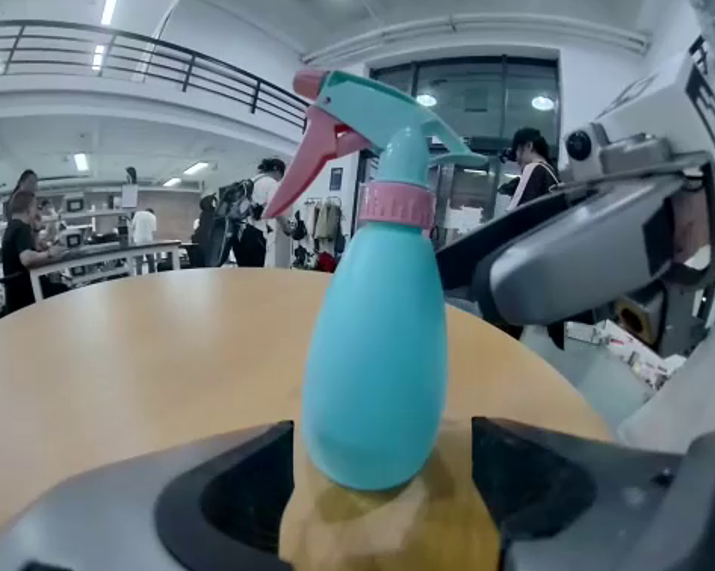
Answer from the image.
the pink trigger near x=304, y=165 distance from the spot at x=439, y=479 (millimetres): 196
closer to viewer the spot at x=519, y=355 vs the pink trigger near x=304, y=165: pink trigger near x=304, y=165
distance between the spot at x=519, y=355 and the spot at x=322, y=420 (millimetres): 270
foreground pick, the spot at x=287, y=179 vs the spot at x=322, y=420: spot at x=322, y=420
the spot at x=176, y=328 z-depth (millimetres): 249
